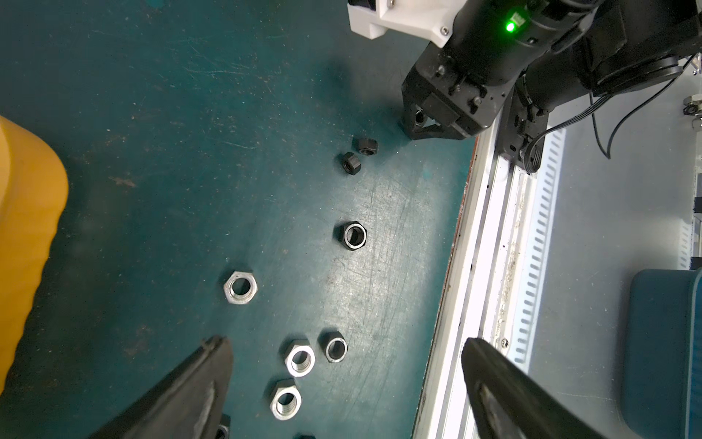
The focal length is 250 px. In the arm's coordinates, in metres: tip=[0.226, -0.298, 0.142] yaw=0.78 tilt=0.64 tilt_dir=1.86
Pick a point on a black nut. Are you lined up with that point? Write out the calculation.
Black nut: at (352, 163)
Where the gripper would land, going straight down: (297, 286)
Offset right in the picture ≈ 0.045 m
Offset up in the picture ≈ 0.103 m
Picture right, in the arm's axes = (cos(yaw), sin(yaw)) = (cos(0.78), sin(0.78)) = (0.711, 0.703)
Picture up, in the arm's axes = (-sin(yaw), cos(yaw)) = (-0.703, 0.711)
Move = offset right × picture right + offset up × picture up = 0.045 × (0.711, 0.703) + 0.103 × (-0.703, 0.711) = (-0.040, 0.105) m
New position = tip + move = (0.226, -0.298) + (-0.040, 0.105) = (0.186, -0.193) m
Distance to move = √((-0.040)² + 0.105²) = 0.112 m
Lined up (within 0.02 m)? 0.112 ≥ 0.02, so no
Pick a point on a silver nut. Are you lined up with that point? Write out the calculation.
Silver nut: at (240, 299)
Where the gripper would land, going straight down: (297, 286)
Offset right in the picture ≈ -0.047 m
Offset up in the picture ≈ -0.006 m
Picture right, in the arm's axes = (cos(yaw), sin(yaw)) = (cos(0.78), sin(0.78)) = (0.711, 0.703)
Picture up, in the arm's axes = (-sin(yaw), cos(yaw)) = (-0.703, 0.711)
Move = offset right × picture right + offset up × picture up = -0.047 × (0.711, 0.703) + (-0.006) × (-0.703, 0.711) = (-0.029, -0.037) m
New position = tip + move = (0.226, -0.298) + (-0.029, -0.037) = (0.197, -0.335) m
Distance to move = √((-0.029)² + (-0.037)²) = 0.047 m
Lined up (within 0.02 m)? 0.047 ≥ 0.02, so no
